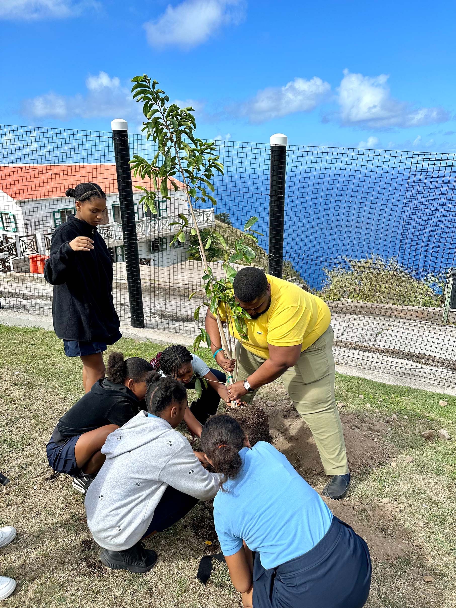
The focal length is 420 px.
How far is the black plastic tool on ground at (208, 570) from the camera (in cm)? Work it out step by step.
Edge pixels: (221, 553), (199, 579)
Real size ≈ 19.5 cm
Size in the image = √((221 − 199)² + (579 − 553)²) = 34 px
Distance = focal length × real size / size in the image = 420 × 19.5 / 34 = 240.9 cm
